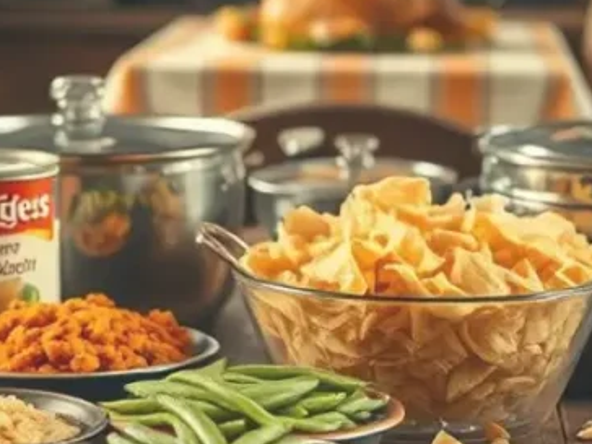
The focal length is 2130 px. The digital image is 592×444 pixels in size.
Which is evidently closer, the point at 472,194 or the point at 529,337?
the point at 529,337

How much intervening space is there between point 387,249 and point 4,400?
0.28 m

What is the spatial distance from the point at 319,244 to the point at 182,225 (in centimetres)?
28

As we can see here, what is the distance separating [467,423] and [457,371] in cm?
5

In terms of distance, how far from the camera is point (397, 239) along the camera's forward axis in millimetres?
1441

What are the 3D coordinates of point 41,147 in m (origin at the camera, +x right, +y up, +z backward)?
(-0.21, 0.06, -1.75)

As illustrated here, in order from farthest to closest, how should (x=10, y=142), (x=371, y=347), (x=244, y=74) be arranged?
(x=244, y=74) → (x=10, y=142) → (x=371, y=347)

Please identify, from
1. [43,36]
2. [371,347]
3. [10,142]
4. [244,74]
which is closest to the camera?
[371,347]

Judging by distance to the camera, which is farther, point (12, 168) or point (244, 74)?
point (244, 74)

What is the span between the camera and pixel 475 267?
55.7 inches

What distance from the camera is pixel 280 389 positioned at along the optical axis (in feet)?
4.41

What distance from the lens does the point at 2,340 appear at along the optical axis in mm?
1502

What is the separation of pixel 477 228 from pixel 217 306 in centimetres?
40

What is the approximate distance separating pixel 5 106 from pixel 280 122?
144 inches

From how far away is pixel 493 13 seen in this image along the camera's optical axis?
5.15 metres

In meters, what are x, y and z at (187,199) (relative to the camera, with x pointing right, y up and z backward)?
(-0.09, 0.02, -1.75)

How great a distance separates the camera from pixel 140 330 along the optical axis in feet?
5.02

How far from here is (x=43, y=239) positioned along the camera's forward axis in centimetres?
161

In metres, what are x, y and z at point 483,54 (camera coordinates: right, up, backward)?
(0.39, 0.35, -4.44)

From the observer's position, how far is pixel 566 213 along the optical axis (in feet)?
5.64

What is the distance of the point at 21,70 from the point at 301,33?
2007 millimetres

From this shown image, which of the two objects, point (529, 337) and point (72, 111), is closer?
point (529, 337)

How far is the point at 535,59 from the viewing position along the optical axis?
170 inches
